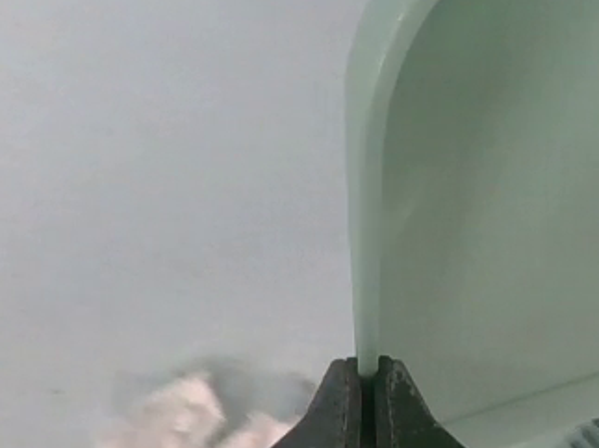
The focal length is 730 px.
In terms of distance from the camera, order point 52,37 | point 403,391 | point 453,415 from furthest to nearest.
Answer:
point 52,37 > point 453,415 > point 403,391

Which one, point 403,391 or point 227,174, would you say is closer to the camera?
point 403,391

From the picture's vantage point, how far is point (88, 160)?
0.746 feet

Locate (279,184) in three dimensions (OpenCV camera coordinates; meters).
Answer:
(-0.006, -0.013, 0.241)

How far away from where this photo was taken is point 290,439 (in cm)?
9.9

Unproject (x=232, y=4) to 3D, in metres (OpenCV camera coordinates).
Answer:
(-0.019, -0.065, 0.224)

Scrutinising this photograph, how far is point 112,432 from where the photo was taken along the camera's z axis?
249 millimetres

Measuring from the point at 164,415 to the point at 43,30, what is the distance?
12.7cm

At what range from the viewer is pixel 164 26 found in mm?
222

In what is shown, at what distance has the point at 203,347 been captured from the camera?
249 mm

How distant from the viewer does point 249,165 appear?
0.778 ft

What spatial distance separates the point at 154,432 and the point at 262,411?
0.123ft

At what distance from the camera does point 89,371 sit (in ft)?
0.797

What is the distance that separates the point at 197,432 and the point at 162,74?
121 mm

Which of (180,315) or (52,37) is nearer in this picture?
(52,37)

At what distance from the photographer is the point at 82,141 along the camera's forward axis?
8.89 inches

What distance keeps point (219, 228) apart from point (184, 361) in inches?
1.89

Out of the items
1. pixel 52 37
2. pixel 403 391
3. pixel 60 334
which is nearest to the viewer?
pixel 403 391

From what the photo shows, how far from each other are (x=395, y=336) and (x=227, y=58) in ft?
0.358

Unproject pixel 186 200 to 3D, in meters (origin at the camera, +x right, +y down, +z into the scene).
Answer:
(-0.035, -0.007, 0.236)

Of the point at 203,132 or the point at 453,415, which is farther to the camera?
the point at 203,132

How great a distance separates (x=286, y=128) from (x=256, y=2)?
1.51 inches

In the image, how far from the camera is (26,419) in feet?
0.796
